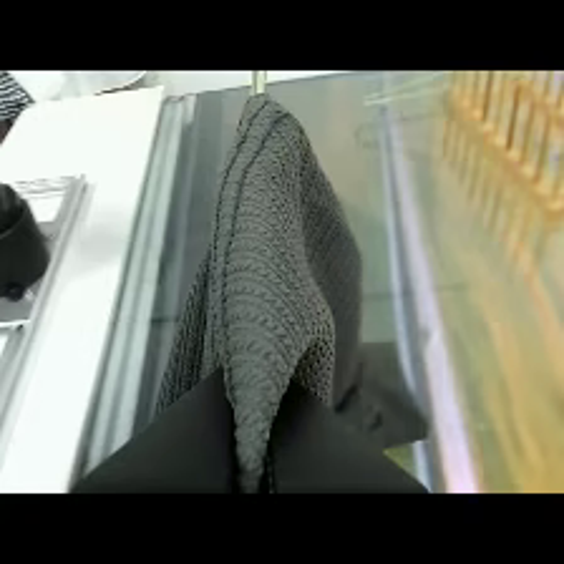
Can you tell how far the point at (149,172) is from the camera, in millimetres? About 878 millimetres.
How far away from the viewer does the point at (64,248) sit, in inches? Roughly 29.0 inches from the viewpoint.
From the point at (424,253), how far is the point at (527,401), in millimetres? About 220 millimetres.
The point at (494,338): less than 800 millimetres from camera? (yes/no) Yes
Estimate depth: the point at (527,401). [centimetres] About 48.6 centimetres from the camera.
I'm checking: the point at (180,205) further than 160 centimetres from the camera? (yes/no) No
